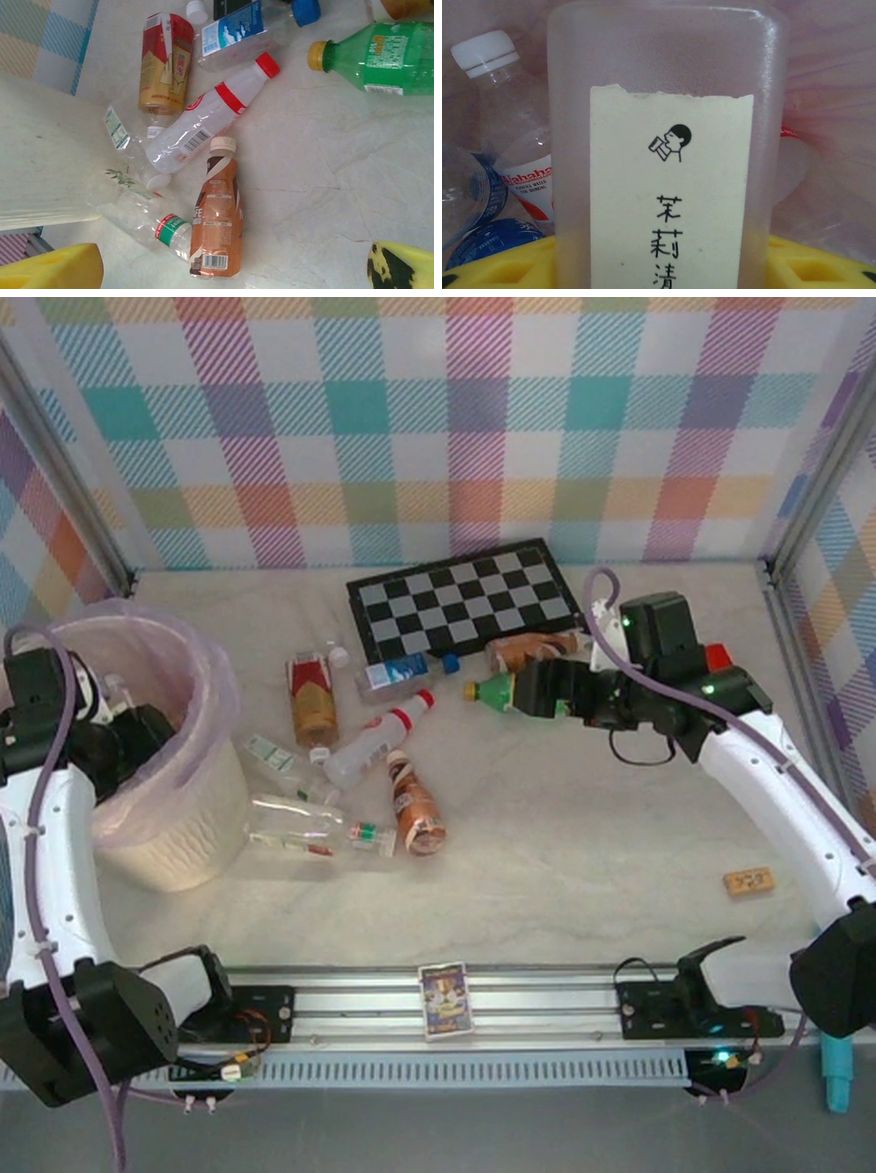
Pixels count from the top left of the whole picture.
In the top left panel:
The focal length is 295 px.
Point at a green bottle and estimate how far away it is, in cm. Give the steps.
Location: (398, 60)
Edge pixels: (389, 93), (390, 23)
Apparent span = sqrt((390 - 389)^2 + (93 - 23)^2) = 70 px
True span ≈ 5.6 cm
Distance = focal length * true span / apparent span = 295 * 5.6 / 70 = 23.6 cm
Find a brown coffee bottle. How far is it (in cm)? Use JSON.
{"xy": [218, 220], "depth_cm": 32.4}
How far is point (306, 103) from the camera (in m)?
0.338
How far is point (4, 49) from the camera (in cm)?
61.3
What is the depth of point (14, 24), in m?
0.619
